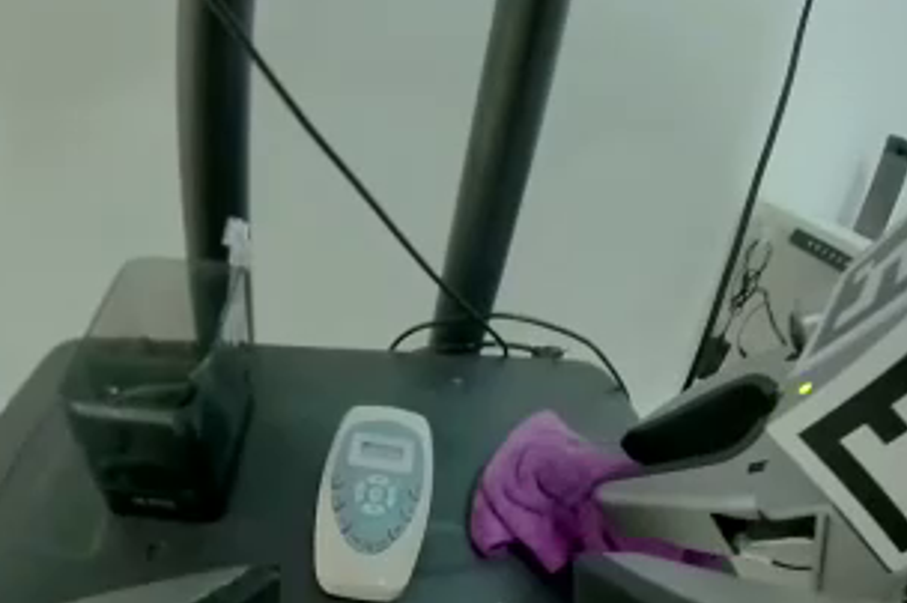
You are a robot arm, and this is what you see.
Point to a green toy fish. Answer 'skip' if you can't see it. skip
Find a white remote control and give the pixel. Answer 'skip' if you can't see it. (371, 500)
Point to a purple cloth, then give the depth in cm. Answer 'skip' if you can't see it. (532, 488), 23.4 cm
